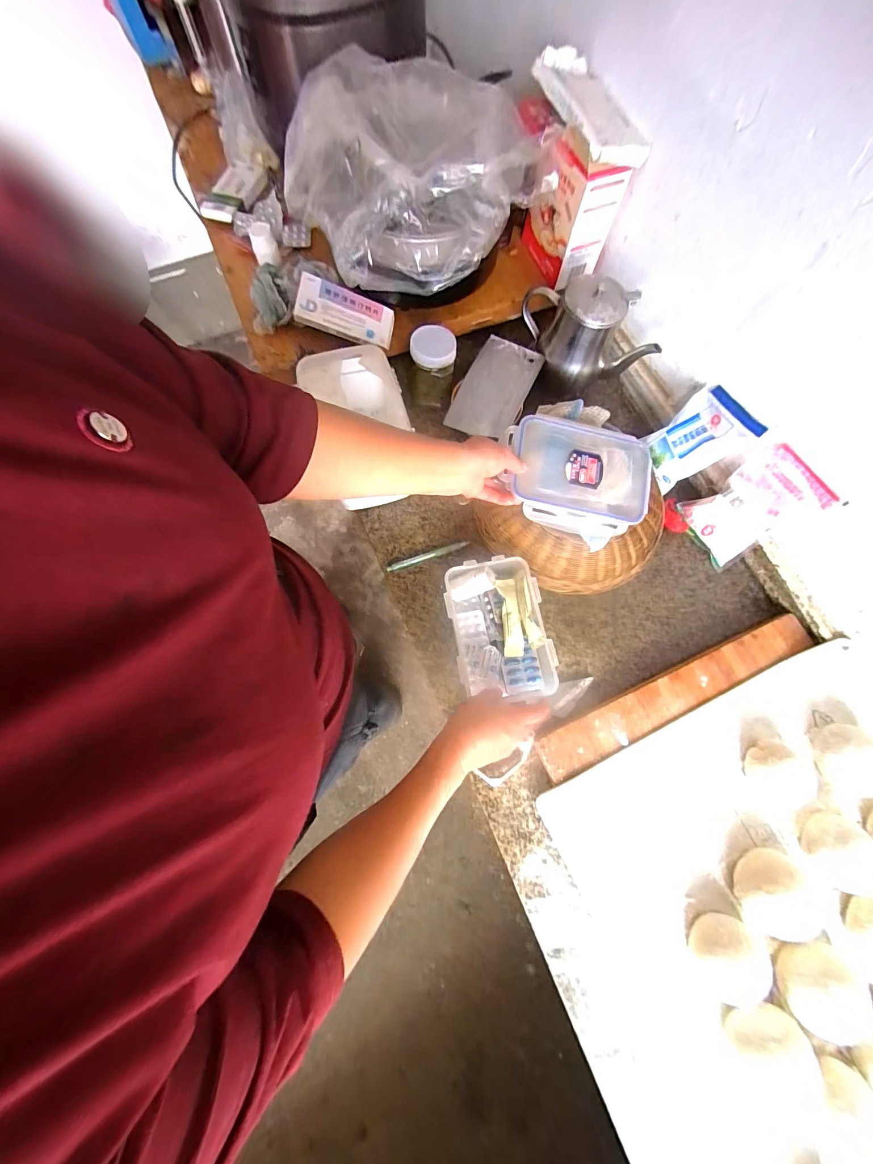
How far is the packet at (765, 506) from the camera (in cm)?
55.2
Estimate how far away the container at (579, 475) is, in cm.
51.4
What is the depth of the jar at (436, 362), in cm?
61.1
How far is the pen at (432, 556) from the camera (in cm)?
58.3
